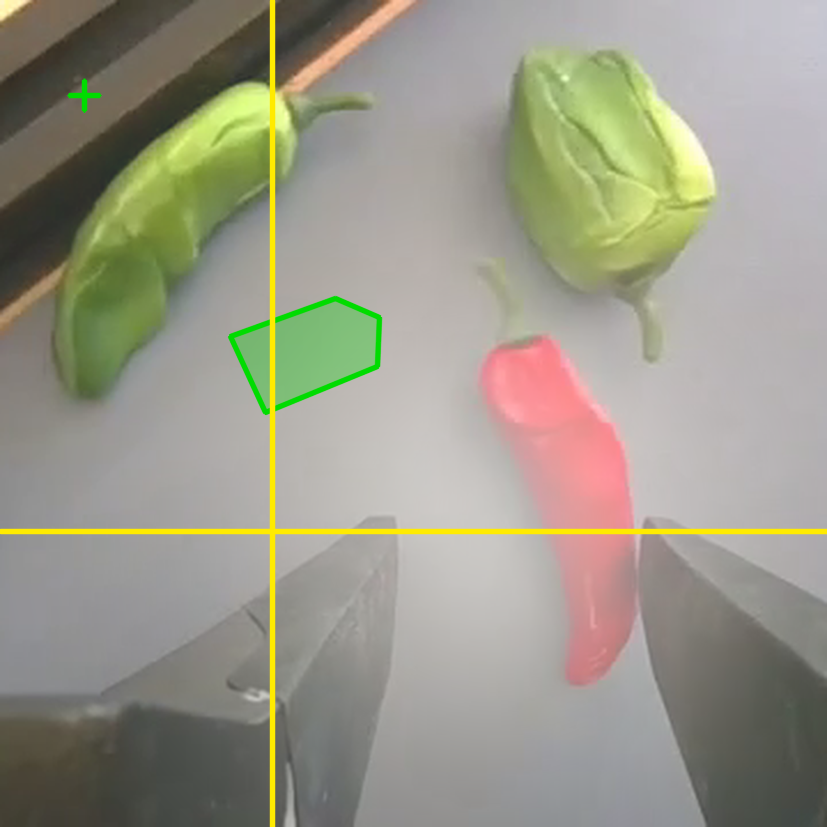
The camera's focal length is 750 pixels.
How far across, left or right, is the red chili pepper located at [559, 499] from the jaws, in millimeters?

5 mm right.

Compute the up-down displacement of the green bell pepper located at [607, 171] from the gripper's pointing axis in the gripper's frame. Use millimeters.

53 mm up.

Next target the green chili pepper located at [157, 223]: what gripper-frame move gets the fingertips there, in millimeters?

51 mm left / 46 mm up / 7 mm forward.

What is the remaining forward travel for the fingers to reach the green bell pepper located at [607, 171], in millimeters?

~19 mm.

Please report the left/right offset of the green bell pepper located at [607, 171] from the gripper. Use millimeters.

12 mm right.

